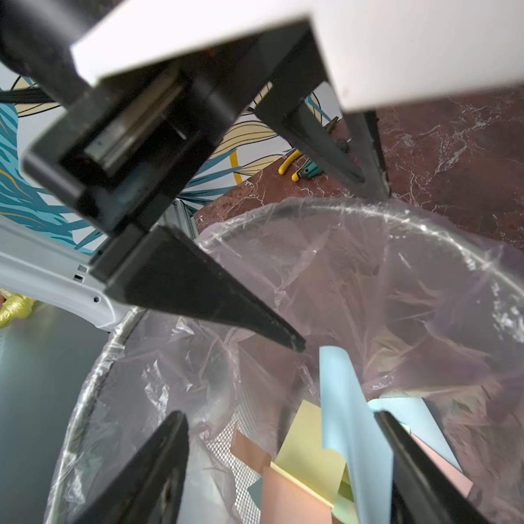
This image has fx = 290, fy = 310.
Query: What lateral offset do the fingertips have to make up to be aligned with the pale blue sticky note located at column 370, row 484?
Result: right by 2.7 cm
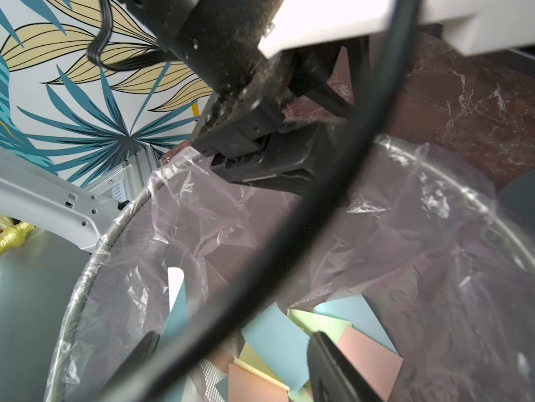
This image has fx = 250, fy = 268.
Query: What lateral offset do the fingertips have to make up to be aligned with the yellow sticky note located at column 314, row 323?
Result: right by 8.5 cm
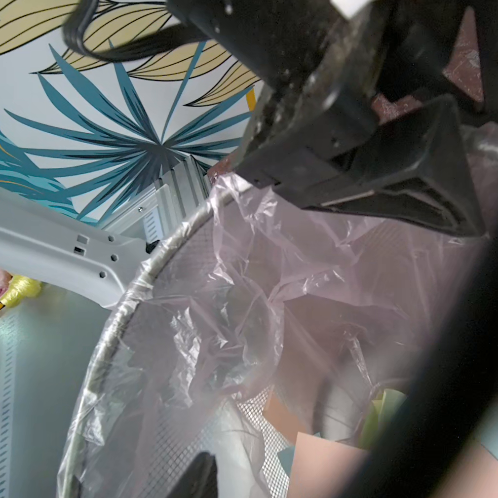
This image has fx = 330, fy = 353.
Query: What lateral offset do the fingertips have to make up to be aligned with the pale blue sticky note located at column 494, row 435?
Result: right by 12.5 cm
